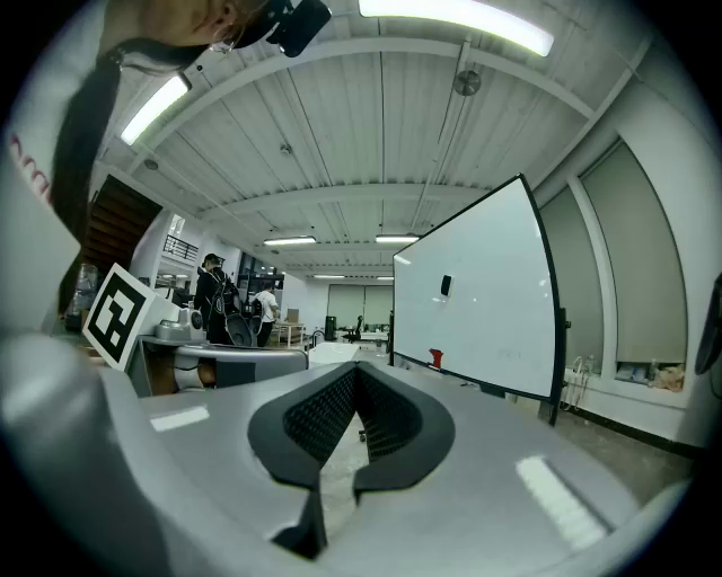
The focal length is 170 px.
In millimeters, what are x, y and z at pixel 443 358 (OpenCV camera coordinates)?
(391, 351, 728)

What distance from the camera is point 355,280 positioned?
3.801m

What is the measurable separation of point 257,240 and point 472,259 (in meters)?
3.889

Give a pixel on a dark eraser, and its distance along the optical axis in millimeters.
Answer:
(446, 287), 761 millimeters

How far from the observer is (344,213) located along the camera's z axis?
2392 millimetres

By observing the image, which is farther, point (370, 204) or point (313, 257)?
point (313, 257)

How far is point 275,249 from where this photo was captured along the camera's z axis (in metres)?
3.268

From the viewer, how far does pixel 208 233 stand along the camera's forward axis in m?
2.358

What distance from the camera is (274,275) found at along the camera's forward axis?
386.2 cm

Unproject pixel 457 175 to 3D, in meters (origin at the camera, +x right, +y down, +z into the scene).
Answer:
(1.033, -1.195, 1.505)

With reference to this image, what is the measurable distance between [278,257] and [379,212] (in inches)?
97.61

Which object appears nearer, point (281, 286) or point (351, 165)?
point (351, 165)

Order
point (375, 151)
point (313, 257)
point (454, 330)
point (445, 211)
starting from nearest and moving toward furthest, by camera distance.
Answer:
1. point (454, 330)
2. point (375, 151)
3. point (445, 211)
4. point (313, 257)

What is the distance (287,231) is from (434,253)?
9.406ft

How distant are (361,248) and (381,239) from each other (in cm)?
87.7

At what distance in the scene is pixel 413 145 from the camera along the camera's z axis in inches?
49.28

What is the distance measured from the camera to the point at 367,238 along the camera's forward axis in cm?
313.8

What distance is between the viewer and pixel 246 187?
1.783m
